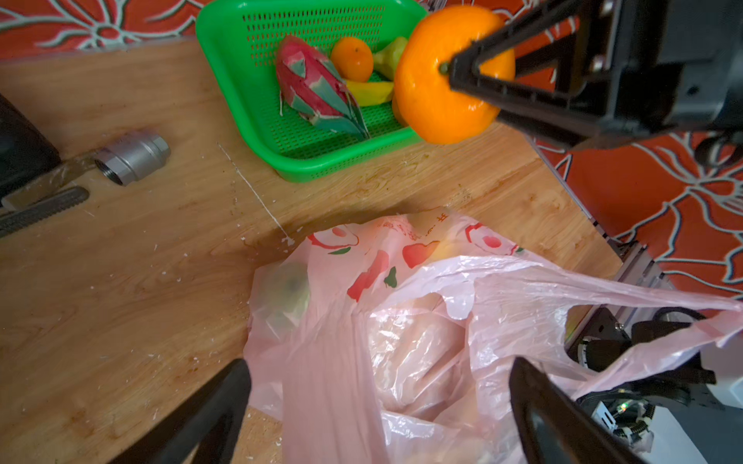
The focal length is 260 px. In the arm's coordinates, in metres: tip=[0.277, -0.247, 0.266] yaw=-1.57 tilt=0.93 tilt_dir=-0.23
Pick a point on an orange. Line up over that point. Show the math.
Orange: at (426, 91)
Going straight down, the gripper lands at: (316, 356)
Gap right in the picture ≈ 0.034 m
Gap up in the picture ≈ 0.146 m
Picture right, in the arm's axes = (cos(yaw), sin(yaw)) = (cos(-1.57), sin(-1.57)) = (0.001, -1.000)
Picture up, in the arm's axes = (-sin(yaw), cos(yaw)) = (1.000, 0.001)
Move = gap right × picture right + gap up × picture up = 0.034 × (0.001, -1.000) + 0.146 × (1.000, 0.001) = (0.146, -0.034) m
Goal = tip + move = (0.277, -0.247) + (0.146, -0.034) = (0.423, -0.281) m
Length of the move = √(0.146² + (-0.034)²) = 0.150 m
Lined up before the move (within 0.02 m)? 0.150 ≥ 0.02, so no
